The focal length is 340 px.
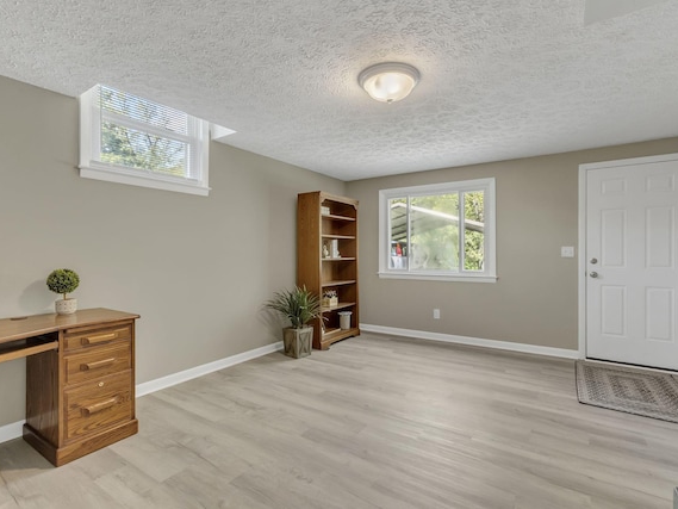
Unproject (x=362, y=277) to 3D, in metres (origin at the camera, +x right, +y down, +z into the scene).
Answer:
(0.38, 0.35, 5.26)

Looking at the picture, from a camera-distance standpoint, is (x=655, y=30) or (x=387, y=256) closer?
(x=655, y=30)

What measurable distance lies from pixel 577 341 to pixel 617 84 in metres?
2.68

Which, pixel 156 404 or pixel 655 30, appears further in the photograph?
pixel 156 404

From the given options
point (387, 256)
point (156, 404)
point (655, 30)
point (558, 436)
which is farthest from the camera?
point (387, 256)

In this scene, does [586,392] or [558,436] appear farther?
[586,392]

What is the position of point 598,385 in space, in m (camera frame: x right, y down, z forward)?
(2.31, 1.16, 2.93)

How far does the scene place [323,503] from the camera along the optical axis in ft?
5.27

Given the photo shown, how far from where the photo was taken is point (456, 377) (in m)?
3.19

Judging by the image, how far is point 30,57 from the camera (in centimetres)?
202

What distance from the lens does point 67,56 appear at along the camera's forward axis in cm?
201

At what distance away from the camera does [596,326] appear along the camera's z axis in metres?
3.59

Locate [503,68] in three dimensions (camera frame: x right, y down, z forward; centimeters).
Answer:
(102, -116, 207)

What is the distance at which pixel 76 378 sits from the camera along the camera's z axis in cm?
204

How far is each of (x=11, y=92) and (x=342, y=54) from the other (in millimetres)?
2163

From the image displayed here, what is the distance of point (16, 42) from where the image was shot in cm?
188

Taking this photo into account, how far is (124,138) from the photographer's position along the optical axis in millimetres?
2820

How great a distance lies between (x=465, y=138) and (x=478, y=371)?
7.64ft

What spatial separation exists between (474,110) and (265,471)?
289cm

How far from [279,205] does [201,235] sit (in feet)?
3.64

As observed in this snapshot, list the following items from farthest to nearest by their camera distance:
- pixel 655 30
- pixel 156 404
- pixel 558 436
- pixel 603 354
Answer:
1. pixel 603 354
2. pixel 156 404
3. pixel 558 436
4. pixel 655 30

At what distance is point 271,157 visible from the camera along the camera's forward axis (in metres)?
4.08

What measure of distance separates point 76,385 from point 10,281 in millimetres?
855
